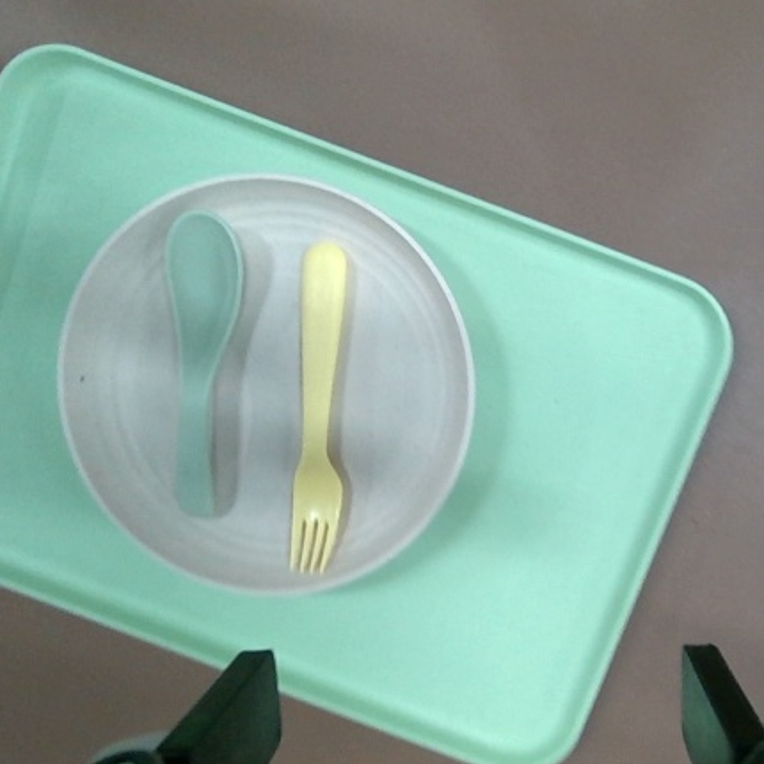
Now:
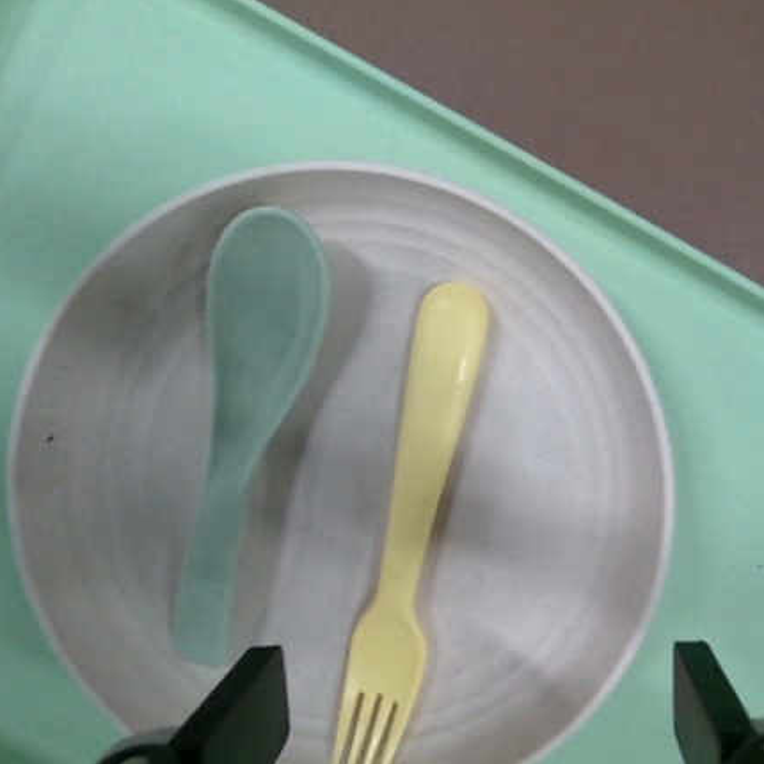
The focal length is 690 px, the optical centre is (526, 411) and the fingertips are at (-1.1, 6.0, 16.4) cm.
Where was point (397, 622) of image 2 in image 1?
[320, 471]
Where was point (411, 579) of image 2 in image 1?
[323, 441]
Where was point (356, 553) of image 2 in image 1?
[288, 429]
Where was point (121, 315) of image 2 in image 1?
[115, 295]
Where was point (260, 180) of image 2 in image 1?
[187, 194]
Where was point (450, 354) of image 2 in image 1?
[326, 290]
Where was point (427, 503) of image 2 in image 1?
[325, 390]
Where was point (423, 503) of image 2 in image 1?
[323, 390]
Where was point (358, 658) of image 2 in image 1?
[298, 498]
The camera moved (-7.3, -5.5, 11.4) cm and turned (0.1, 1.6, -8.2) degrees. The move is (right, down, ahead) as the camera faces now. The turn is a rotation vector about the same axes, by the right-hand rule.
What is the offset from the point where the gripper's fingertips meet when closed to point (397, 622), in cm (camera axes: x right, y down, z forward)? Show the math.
Match in image 1: (320, 471)
Lens distortion: small
With the camera's turn undone = (320, 471) rotated by (-0.1, -1.6, 8.2) degrees = (292, 441)
Disparity in y = 441 - 622 = -181 px
Pixels from centre = 441 - 411 = 30 px
Depth = (focal length · move down - pixels from centre · move ahead) / disparity = (690 · (-5.5) - 30 · 11.4) / (-181) = (-3795 - 342) / (-181) = -4137 / (-181) = 22.9 cm
Right of the camera = (x - centre x) · depth / focal length = (397 - 526) · 22.9 / 690 = -4.3 cm
Down from the camera = (y - centre y) · depth / focal length = (622 - 411) · 22.9 / 690 = 7.0 cm
Offset = (right, down, depth) - fingertips = (-4.3, 7.0, 22.9) - (-1.1, 6.0, 16.4) = (-3.2, 1.0, 6.5) cm
If I closed now, would that point be between the fingertips? no
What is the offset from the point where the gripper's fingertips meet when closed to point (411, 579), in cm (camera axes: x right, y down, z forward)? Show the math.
Match in image 1: (323, 441)
Lens distortion: small
With the camera's turn undone = (323, 441) rotated by (-0.1, -1.6, 8.2) degrees = (300, 412)
Disparity in y = 412 - 579 = -167 px
Pixels from centre = 412 - 411 = 1 px
Depth = (focal length · move down - pixels from centre · move ahead) / disparity = (690 · (-5.5) - 1 · 11.4) / (-167) = (-3795 - 11.4) / (-167) = -3806.4 / (-167) = 22.8 cm
Right of the camera = (x - centre x) · depth / focal length = (411 - 526) · 22.8 / 690 = -3.8 cm
Down from the camera = (y - centre y) · depth / focal length = (579 - 411) · 22.8 / 690 = 5.6 cm
Offset = (right, down, depth) - fingertips = (-3.8, 5.6, 22.8) - (-1.1, 6.0, 16.4) = (-2.7, -0.4, 6.4) cm
If I closed now, would that point be between the fingertips? no
